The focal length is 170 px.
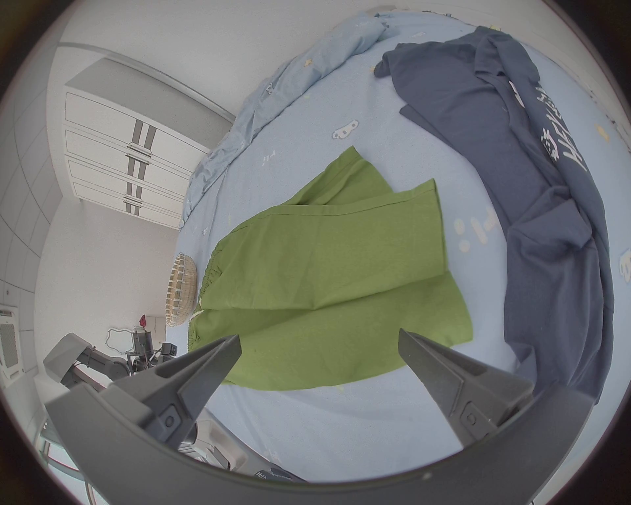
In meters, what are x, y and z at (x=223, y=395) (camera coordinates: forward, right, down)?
(0.295, -0.212, 0.331)

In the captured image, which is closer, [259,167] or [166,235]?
[259,167]

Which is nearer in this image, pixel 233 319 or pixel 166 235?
pixel 233 319

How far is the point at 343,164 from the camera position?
0.222m

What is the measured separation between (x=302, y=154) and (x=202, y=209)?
677mm

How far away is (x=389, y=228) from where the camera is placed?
16.1cm

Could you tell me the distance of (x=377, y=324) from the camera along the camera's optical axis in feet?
0.468

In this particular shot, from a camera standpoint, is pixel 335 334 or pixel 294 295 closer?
pixel 335 334

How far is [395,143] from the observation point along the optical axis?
0.618 ft

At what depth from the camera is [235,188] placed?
489 mm

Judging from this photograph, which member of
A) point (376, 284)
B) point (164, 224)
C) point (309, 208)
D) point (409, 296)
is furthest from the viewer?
point (164, 224)

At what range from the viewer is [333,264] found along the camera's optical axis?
190mm

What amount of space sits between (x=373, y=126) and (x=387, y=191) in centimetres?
13.1

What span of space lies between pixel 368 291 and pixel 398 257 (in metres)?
0.043

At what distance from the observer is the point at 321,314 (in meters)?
0.179

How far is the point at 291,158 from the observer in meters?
0.328

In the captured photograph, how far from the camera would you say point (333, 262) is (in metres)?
0.191

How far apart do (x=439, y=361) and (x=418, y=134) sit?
242mm

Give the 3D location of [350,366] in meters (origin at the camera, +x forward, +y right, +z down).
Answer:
(0.148, 0.036, 0.112)

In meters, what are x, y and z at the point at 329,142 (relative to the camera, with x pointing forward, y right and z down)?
(0.267, 0.026, -0.194)

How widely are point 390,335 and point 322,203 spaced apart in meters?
0.176

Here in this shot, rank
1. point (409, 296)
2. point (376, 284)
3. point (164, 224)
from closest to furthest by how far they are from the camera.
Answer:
point (409, 296) → point (376, 284) → point (164, 224)

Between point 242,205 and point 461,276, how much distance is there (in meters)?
0.461
